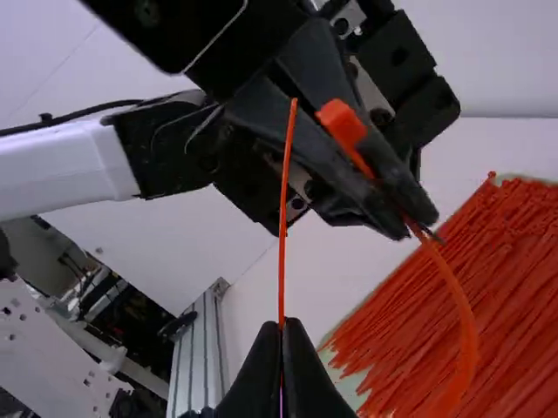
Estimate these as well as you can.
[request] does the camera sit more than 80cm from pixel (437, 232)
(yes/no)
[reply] No
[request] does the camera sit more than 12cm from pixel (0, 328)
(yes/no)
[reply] Yes
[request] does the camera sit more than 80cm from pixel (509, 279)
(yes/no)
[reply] No
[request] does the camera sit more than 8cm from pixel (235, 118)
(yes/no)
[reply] Yes
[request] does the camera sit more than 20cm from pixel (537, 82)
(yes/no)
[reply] Yes
